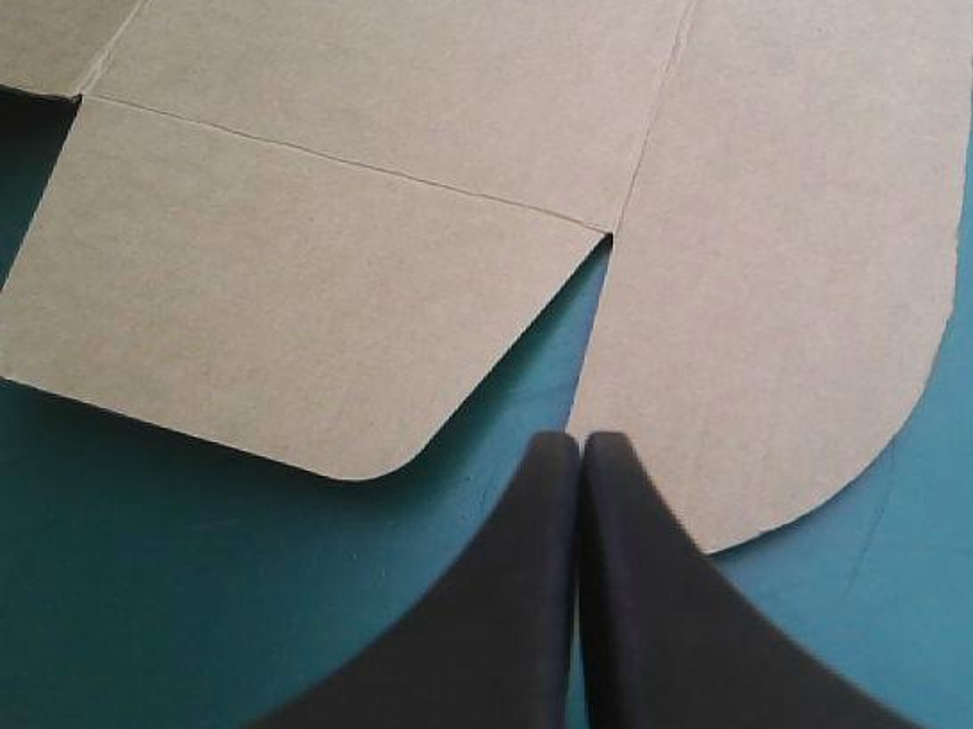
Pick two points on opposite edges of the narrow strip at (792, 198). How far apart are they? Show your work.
Real span ≈ 9.1 cm
Edge pixels: (642, 160), (957, 241)
Apparent span = √((957 - 642)² + (241 - 160)²) = 325 px
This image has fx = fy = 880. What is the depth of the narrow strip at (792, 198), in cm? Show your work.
Depth = focal length × real span / apparent span = 880 × 9.1 / 325 = 24.6 cm
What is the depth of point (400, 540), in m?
0.207
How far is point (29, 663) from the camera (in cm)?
19.9
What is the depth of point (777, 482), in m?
0.215
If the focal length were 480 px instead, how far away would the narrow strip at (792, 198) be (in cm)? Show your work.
Depth = focal length × real span / apparent span = 480 × 9.1 / 325 = 13.4 cm
